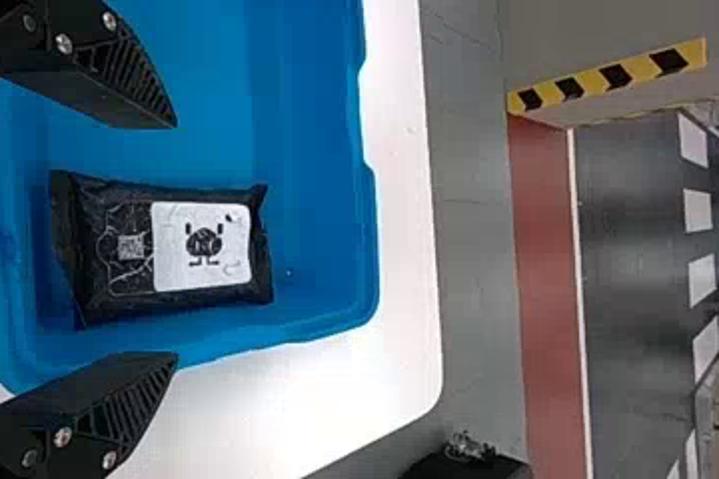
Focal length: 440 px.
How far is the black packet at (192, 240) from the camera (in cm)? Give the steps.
Real span: about 13.5 cm
Opposite edges: (56, 249), (267, 236)
Span in the image = sqrt((267 - 56)^2 + (249 - 236)^2) = 211 px
Distance from the camera = focal length * real span / span in the image = 440 * 13.5 / 211 = 28.2 cm
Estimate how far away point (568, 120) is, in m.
2.496
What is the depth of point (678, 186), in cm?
521.7
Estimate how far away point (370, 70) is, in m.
0.457
